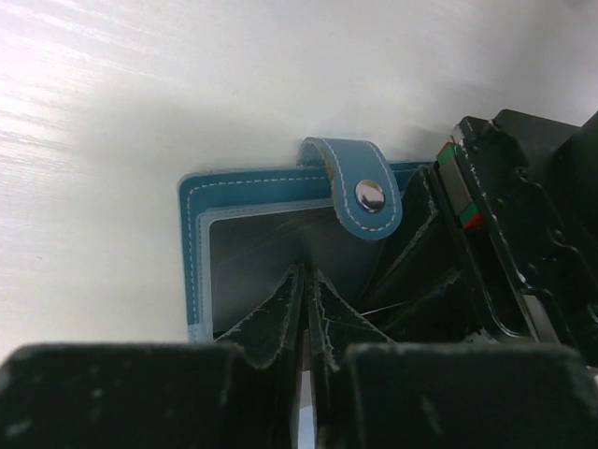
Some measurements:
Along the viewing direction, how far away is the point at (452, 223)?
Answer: around 11.5 cm
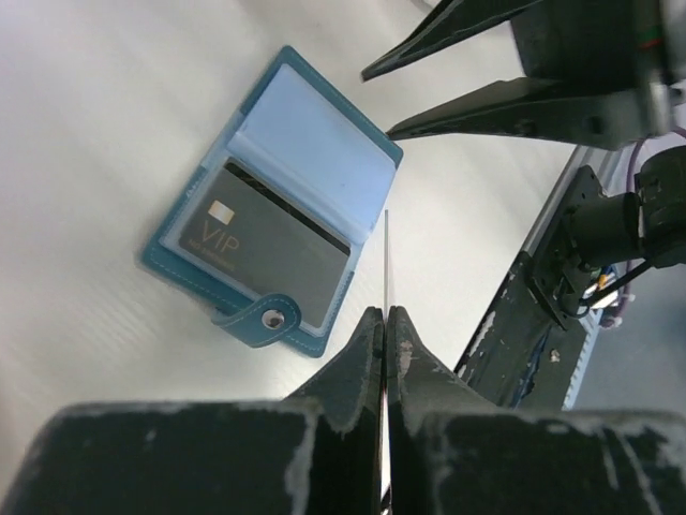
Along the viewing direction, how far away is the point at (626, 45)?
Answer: around 14.7 cm
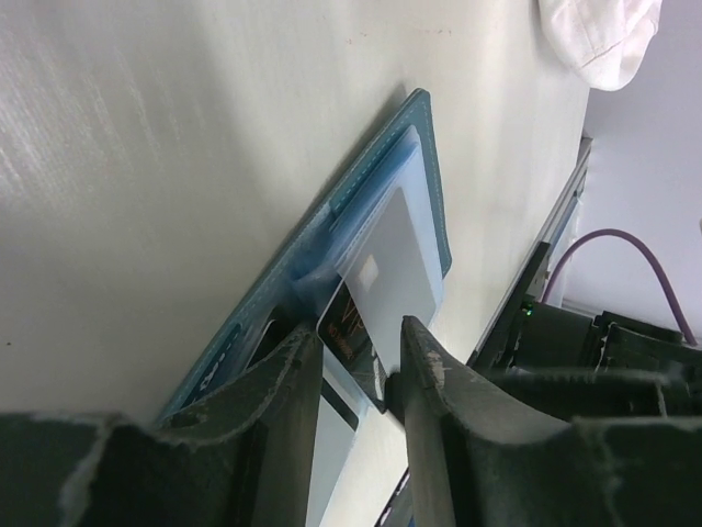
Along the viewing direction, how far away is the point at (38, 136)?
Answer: around 7.5 cm
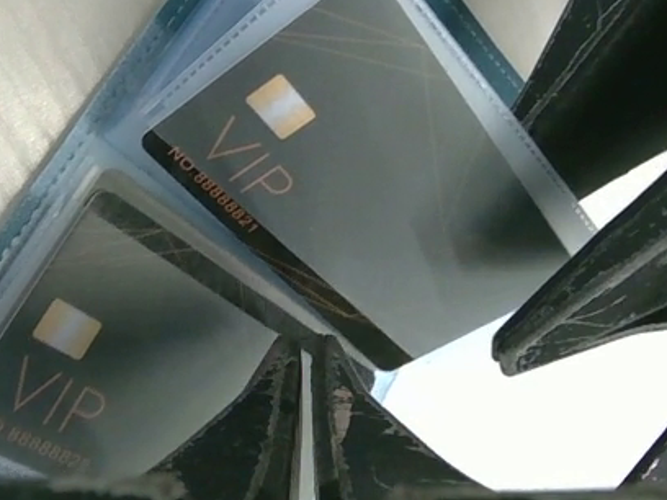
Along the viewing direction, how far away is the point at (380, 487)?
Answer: around 7.3 cm
